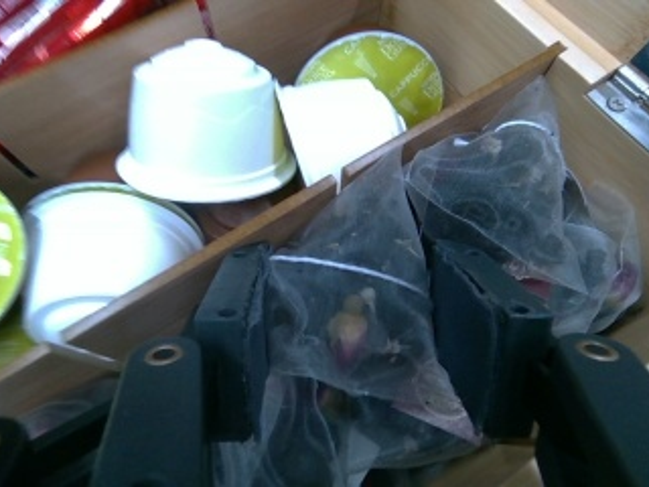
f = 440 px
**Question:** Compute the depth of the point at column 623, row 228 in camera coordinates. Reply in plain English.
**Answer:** It's roughly 121 mm from the lens.

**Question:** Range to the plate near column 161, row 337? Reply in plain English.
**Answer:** There isn't a plate in this view.

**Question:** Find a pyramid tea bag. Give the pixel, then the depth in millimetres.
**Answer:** column 341, row 295, 97 mm

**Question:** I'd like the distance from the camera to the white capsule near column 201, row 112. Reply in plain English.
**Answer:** Close to 111 mm.

